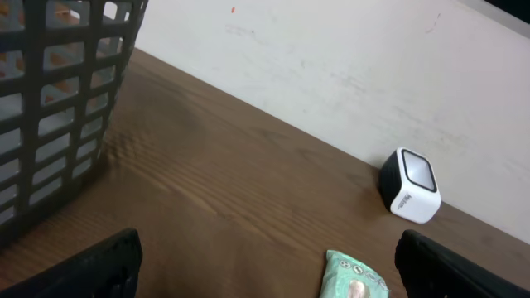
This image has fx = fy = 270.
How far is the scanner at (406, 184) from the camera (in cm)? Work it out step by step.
True span ≈ 11.8 cm
Opposite edges: (380, 172), (440, 200)
Span in the image = √((440 - 380)² + (200 - 172)²) = 66 px
Distance = focal length · true span / span in the image = 270 · 11.8 / 66 = 48.3 cm
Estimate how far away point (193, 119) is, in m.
0.459
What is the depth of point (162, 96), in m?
0.475
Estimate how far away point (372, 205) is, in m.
0.486
